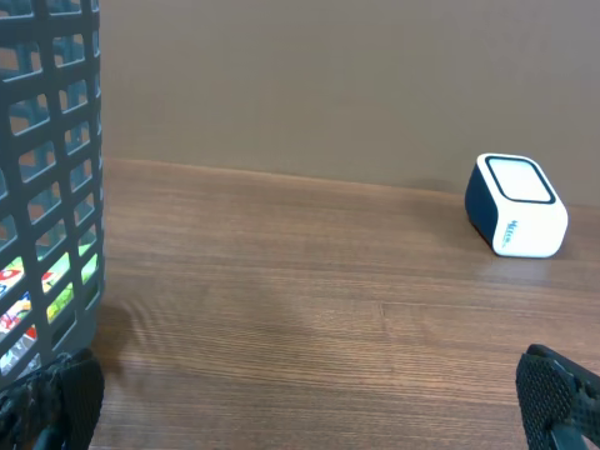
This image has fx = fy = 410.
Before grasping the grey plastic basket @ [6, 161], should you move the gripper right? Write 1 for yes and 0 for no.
0
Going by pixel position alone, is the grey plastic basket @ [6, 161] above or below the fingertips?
In the picture, the grey plastic basket @ [6, 161] is above the fingertips.
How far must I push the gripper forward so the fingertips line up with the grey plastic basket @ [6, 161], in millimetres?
That'd be 94 millimetres.
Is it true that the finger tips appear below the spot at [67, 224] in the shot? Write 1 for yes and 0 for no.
1.
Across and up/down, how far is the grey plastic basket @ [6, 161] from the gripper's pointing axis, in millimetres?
You'd move 130 millimetres left and 21 millimetres up.
